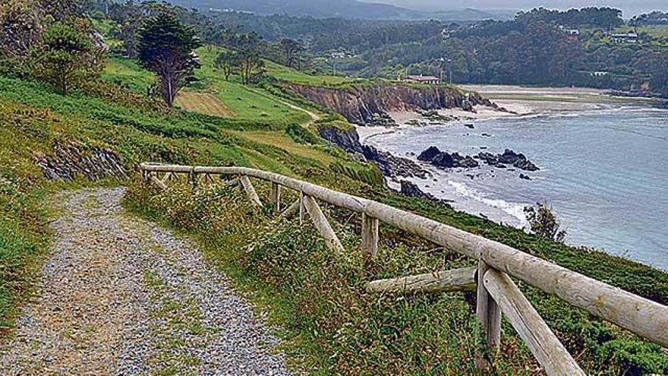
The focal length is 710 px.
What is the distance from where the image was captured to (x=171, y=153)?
27688 mm

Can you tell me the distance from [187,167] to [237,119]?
165ft

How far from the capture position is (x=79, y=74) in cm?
3812

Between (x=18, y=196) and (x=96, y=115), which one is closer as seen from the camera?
(x=18, y=196)

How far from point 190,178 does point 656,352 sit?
9729mm

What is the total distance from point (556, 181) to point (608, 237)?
772 inches

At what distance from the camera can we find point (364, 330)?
557 centimetres

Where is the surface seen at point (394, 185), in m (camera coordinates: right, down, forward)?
(5.19, -0.20, 61.19)

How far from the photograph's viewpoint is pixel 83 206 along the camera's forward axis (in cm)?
1568

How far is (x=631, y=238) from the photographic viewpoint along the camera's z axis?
46.6 meters

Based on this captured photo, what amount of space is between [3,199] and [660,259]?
38776mm

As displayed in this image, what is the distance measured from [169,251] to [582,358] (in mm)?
7299

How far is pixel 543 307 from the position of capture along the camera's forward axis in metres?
7.41

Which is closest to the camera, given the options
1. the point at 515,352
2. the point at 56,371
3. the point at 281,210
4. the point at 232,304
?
the point at 515,352

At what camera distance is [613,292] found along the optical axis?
3207mm

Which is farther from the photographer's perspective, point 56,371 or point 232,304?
point 232,304

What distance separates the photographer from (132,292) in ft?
27.5

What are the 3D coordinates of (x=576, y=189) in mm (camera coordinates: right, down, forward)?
(21016, 132, 61656)

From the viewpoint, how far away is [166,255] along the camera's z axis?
10.3m

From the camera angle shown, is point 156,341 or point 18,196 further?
point 18,196

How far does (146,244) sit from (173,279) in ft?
7.63

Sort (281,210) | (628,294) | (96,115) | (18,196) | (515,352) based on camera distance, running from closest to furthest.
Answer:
(628,294)
(515,352)
(281,210)
(18,196)
(96,115)

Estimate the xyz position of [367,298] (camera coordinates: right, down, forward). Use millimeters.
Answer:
(278, 933, 5992)
